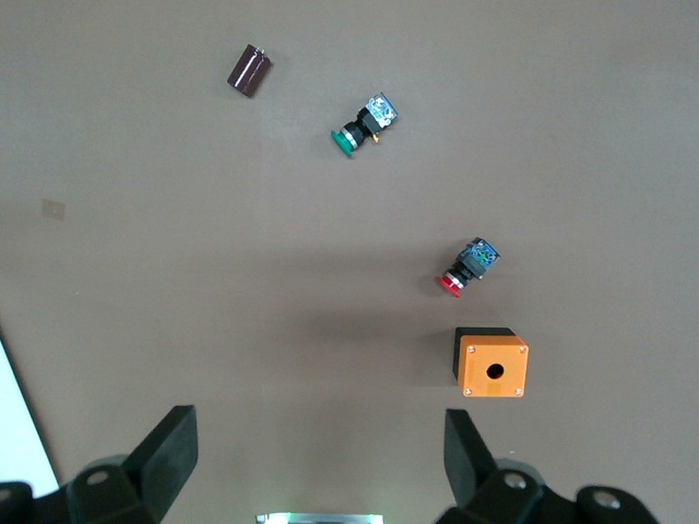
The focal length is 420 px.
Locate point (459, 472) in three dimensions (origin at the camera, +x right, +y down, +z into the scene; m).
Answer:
(0.033, 0.065, 0.130)

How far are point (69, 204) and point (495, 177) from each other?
0.557 m

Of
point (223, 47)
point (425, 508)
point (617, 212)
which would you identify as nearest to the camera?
point (223, 47)

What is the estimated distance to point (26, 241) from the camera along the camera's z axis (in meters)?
0.565

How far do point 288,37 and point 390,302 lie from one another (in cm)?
35.7

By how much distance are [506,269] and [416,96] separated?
9.89 inches

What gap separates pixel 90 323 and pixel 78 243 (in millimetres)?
114

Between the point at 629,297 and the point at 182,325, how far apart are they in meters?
0.614

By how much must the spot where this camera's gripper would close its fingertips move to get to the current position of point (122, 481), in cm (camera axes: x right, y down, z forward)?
(-4.9, -0.3, -5.5)

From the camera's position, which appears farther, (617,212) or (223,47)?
(617,212)

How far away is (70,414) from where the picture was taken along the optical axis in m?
0.621

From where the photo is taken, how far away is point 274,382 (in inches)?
23.78

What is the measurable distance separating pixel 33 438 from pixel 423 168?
688mm

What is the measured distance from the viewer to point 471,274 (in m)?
0.543

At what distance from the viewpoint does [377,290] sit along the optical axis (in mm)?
572

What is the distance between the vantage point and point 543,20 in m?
0.496

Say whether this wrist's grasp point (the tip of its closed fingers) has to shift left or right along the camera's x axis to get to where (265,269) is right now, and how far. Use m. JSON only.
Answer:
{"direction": "left", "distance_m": 0.105}

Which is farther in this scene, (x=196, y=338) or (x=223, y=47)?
(x=196, y=338)

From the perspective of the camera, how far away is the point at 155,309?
1.914ft

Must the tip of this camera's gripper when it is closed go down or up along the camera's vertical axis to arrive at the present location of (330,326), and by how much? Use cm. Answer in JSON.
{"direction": "down", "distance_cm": 2.8}

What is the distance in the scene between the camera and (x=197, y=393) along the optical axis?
0.610 m

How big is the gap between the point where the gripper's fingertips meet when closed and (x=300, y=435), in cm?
50.2

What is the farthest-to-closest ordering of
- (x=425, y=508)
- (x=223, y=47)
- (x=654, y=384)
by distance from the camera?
(x=425, y=508), (x=654, y=384), (x=223, y=47)

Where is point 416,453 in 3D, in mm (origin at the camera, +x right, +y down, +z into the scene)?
(96, 282, 625)

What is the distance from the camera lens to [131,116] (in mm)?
528

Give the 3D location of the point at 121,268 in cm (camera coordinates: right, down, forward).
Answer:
(-31.3, 0.6, 57.1)
